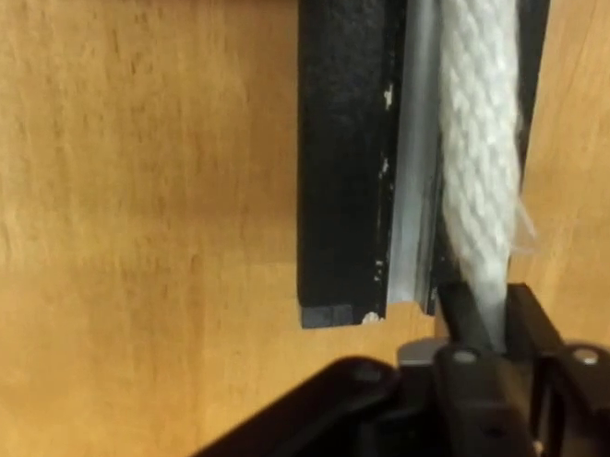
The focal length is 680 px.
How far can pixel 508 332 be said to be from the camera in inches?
5.99

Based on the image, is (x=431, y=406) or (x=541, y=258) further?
(x=541, y=258)

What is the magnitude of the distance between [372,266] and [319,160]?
0.122 ft

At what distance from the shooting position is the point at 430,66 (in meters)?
0.18

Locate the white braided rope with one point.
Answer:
[479,90]

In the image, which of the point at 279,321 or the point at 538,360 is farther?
the point at 279,321

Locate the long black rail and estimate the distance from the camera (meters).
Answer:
(345, 109), 0.186 meters

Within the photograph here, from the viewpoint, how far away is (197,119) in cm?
24.1

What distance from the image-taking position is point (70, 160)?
241 millimetres

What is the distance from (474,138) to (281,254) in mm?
132

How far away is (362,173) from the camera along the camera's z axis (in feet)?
0.64

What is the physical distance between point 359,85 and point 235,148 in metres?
0.07

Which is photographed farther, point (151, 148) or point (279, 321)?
point (279, 321)

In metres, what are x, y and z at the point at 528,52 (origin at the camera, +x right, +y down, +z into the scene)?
(0.062, -0.049, 0.186)

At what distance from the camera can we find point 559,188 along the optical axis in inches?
10.59

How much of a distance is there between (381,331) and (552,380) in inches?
6.46

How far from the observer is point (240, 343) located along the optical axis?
0.911ft

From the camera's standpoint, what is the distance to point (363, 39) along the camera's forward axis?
7.08 inches

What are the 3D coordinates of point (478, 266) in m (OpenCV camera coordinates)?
(0.039, 0.009, 0.150)
